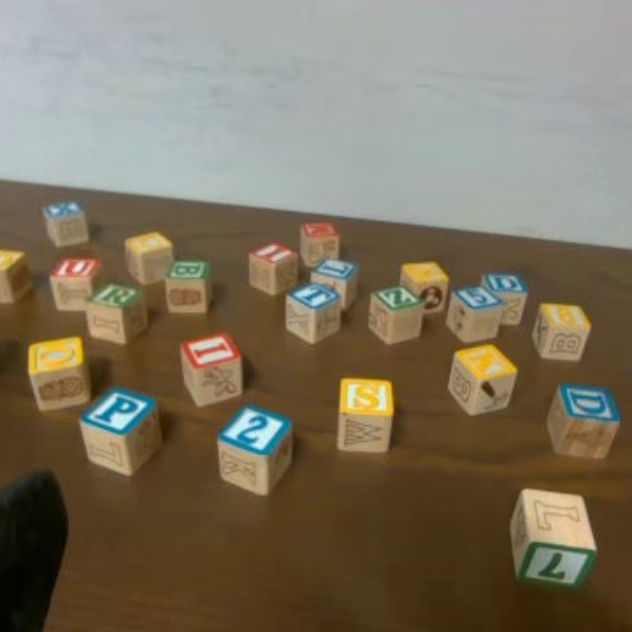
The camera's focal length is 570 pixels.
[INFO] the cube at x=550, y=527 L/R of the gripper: right
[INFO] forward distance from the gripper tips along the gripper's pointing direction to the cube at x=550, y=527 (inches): 5
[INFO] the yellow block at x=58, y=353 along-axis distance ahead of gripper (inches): 9
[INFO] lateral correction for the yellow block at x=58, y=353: left
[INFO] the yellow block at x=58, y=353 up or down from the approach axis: down
